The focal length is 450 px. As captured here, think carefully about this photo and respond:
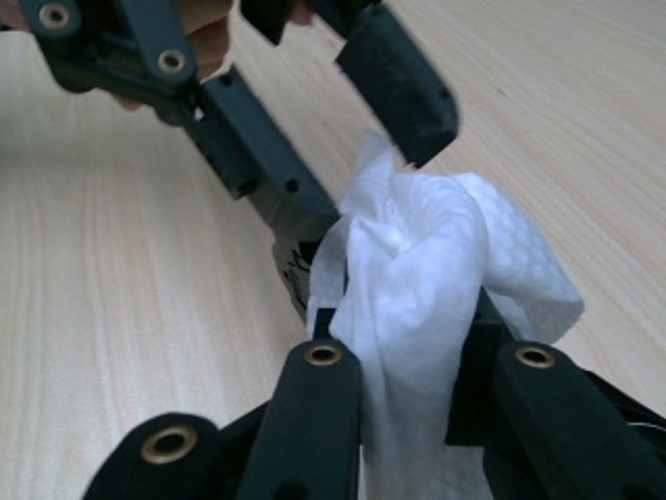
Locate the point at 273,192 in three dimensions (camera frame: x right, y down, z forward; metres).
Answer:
(-0.013, -0.013, 0.101)

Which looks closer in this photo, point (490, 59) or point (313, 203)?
point (313, 203)

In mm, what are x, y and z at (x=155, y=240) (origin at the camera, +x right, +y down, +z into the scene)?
(-85, -4, 221)

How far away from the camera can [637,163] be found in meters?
0.251

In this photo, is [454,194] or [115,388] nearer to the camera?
[454,194]

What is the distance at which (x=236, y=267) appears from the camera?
20.9 cm

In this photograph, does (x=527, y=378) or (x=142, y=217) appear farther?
(x=142, y=217)

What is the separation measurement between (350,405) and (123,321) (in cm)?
16.0

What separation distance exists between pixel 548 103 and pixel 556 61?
0.062 metres

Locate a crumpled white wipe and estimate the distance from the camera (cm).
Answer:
[417,271], 7.5 cm

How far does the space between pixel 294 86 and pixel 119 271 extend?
17.3cm

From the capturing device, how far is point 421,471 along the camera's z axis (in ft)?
0.275

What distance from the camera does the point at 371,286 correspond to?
8.0 centimetres

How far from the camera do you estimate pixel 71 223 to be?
0.754 ft

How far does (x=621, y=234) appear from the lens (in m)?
0.216

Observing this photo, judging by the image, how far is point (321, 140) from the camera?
270 millimetres

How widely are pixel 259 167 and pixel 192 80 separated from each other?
0.023 m

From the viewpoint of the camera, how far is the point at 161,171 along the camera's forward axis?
0.255 m
